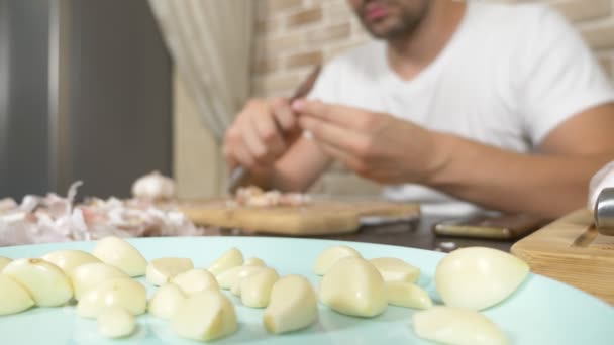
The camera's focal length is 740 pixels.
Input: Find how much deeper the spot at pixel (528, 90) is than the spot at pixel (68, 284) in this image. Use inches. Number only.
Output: 22.6
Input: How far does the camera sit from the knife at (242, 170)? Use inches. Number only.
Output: 37.2
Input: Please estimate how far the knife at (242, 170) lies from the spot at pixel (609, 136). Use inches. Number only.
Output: 17.2
